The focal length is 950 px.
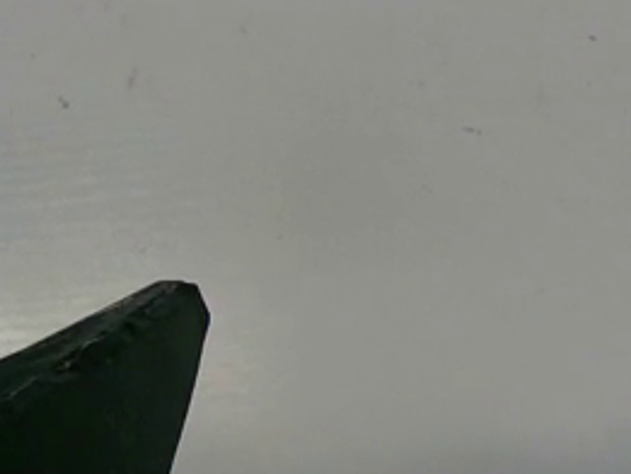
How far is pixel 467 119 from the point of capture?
0.410m

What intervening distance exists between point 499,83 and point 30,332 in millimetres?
215

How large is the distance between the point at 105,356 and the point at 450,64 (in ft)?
1.038

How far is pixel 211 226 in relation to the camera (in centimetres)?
38.9

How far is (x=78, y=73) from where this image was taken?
0.395 metres

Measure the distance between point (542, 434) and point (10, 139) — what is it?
24.0 centimetres

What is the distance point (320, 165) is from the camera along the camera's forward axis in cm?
39.9

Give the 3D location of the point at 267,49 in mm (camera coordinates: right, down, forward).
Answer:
(-19, -79, 406)

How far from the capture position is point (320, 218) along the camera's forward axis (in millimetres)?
394

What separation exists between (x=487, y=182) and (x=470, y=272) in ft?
0.132

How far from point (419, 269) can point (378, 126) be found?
0.207 feet

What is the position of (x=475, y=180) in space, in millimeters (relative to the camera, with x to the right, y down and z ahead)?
(69, -24, 405)

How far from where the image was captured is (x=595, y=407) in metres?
0.391

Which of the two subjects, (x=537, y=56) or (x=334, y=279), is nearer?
(x=334, y=279)

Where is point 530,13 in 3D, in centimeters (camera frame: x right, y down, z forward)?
(9.8, -10.3, 42.4)

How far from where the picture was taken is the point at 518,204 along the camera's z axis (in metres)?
0.405

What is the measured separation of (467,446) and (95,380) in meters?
0.284

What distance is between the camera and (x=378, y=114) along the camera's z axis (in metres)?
0.406

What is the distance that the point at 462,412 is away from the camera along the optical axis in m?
0.385
